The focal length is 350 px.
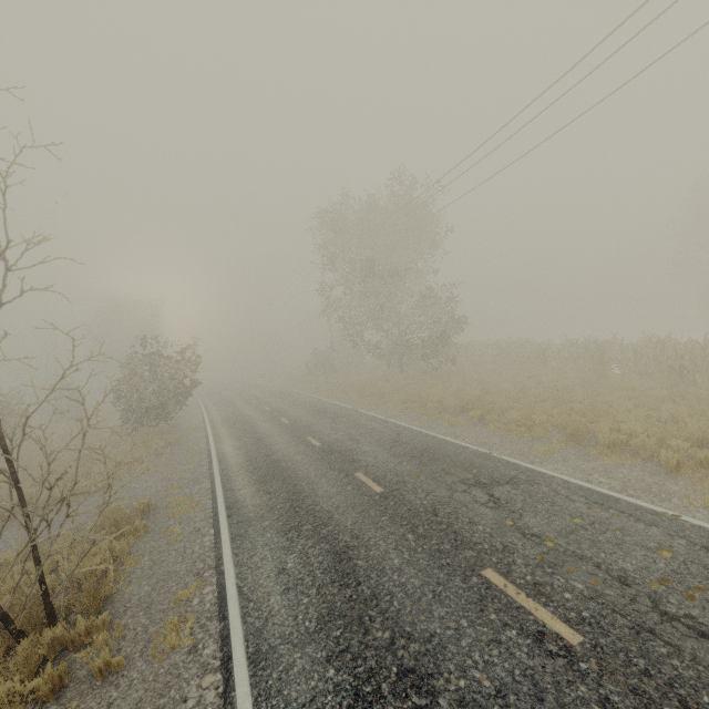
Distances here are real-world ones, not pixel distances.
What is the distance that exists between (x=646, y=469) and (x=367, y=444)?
299 inches

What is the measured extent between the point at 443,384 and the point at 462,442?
10515mm

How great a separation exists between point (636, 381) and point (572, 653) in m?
13.4

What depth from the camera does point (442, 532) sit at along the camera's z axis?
6.61 meters

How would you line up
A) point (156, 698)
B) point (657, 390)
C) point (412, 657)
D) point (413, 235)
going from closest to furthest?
point (412, 657), point (156, 698), point (657, 390), point (413, 235)

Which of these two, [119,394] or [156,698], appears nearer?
[156,698]

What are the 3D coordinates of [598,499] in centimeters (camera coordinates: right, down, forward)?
(482, 285, 700)

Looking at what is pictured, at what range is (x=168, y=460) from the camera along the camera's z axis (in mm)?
15836

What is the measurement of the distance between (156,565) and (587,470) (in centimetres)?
1011

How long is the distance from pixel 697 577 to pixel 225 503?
381 inches

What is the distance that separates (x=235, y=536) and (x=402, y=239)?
21.4 metres

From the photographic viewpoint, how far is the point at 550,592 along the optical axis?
15.9 ft

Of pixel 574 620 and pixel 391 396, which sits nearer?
pixel 574 620

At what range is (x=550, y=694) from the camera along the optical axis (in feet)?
11.8

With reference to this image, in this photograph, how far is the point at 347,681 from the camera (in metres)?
4.15

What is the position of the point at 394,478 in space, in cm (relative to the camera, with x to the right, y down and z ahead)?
(106, 325, 932)

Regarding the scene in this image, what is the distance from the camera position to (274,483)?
10.5m

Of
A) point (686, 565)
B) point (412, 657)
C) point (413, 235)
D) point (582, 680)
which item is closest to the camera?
point (582, 680)

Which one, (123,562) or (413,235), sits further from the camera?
(413,235)

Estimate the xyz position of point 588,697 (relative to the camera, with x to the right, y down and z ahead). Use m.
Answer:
(2.32, 3.40, 3.52)

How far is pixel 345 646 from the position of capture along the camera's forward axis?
4.62 metres

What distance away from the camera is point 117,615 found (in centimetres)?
630
